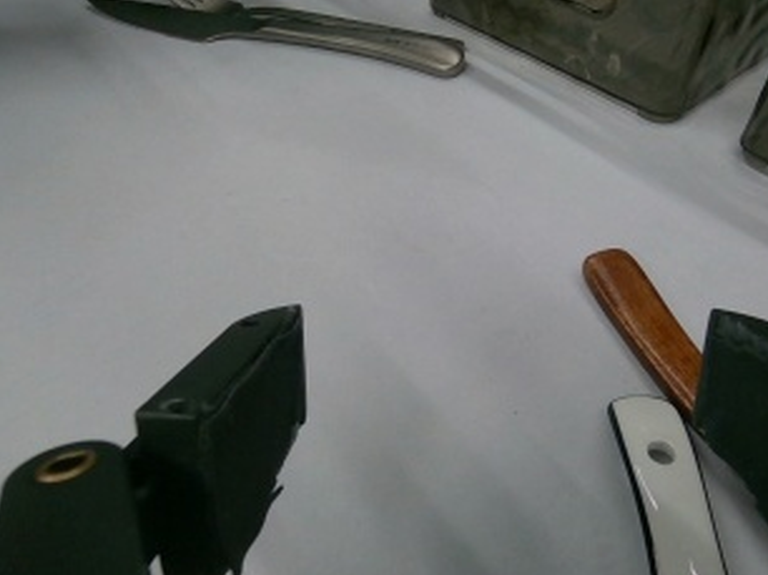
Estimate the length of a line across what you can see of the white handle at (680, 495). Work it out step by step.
Real size: about 1.4 cm
Opposite edges: (641, 506), (704, 489)
Size in pixels = sqrt((704 - 641)^2 + (506 - 489)^2) = 65 px
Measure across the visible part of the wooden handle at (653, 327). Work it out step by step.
Real size: about 1.5 cm
Opposite edges: (628, 346), (671, 316)
Size in pixels = sqrt((671 - 628)^2 + (346 - 316)^2) = 52 px
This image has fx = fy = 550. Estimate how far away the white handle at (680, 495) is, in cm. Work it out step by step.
Distance = focal length * real size / size in pixels = 550 * 1.4 / 65 = 11.8 cm
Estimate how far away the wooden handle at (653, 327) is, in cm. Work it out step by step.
Distance = focal length * real size / size in pixels = 550 * 1.5 / 52 = 15.9 cm
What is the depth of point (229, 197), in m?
0.202
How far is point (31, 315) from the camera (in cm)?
17.2
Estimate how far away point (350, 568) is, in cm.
12.0
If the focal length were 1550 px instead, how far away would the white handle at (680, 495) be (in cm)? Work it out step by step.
Distance = focal length * real size / size in pixels = 1550 * 1.4 / 65 = 33.4 cm
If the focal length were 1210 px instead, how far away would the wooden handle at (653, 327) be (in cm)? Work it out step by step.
Distance = focal length * real size / size in pixels = 1210 * 1.5 / 52 = 34.9 cm
